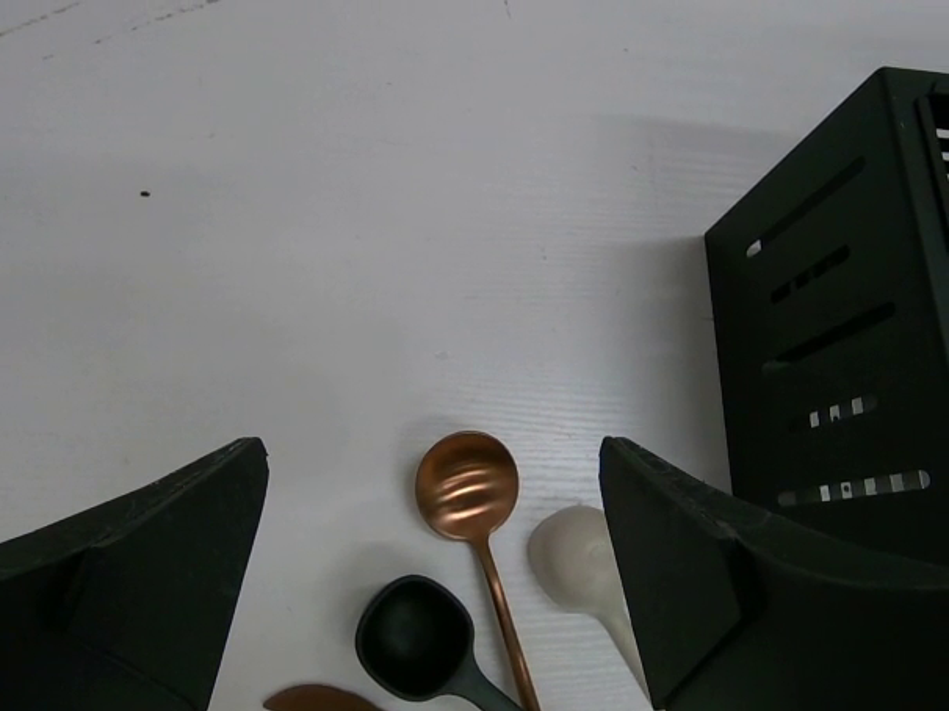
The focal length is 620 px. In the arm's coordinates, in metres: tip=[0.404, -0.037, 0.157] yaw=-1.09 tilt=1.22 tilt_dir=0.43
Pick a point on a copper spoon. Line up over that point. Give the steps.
Copper spoon: pixel (467, 476)
Going straight down, the gripper lands at: (396, 520)
Offset right in the image: about 0.030 m
Offset up in the image: about 0.017 m
Image right, in the arm's axes = (cos(yaw), sin(yaw)) = (cos(-1.09), sin(-1.09)) = (0.462, -0.887)
Image up, in the arm's axes = (-sin(yaw), cos(yaw)) = (0.887, 0.462)
Move = offset right * image right + offset up * image up = 0.030 * (0.462, -0.887) + 0.017 * (0.887, 0.462) = (0.029, -0.019) m
Target = tip + move = (0.404, -0.037) + (0.029, -0.019) = (0.433, -0.056) m
Length of the move = sqrt(0.029^2 + (-0.019)^2) = 0.035 m
Lined up before moving (within 0.02 m)? 0.035 >= 0.02, so no
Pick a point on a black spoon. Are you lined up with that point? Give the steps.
Black spoon: pixel (414, 630)
Going straight down, the gripper lands at: (396, 520)
Offset right in the image: about 0.008 m
Offset up in the image: about -0.047 m
Image right, in the arm's axes = (cos(yaw), sin(yaw)) = (cos(-1.09), sin(-1.09)) = (0.462, -0.887)
Image up, in the arm's axes = (-sin(yaw), cos(yaw)) = (0.887, 0.462)
Move = offset right * image right + offset up * image up = 0.008 * (0.462, -0.887) + (-0.047) * (0.887, 0.462) = (-0.038, -0.029) m
Target = tip + move = (0.404, -0.037) + (-0.038, -0.029) = (0.366, -0.066) m
Length of the move = sqrt((-0.038)^2 + (-0.029)^2) = 0.048 m
Lined up (within 0.02 m)? 0.048 >= 0.02, so no
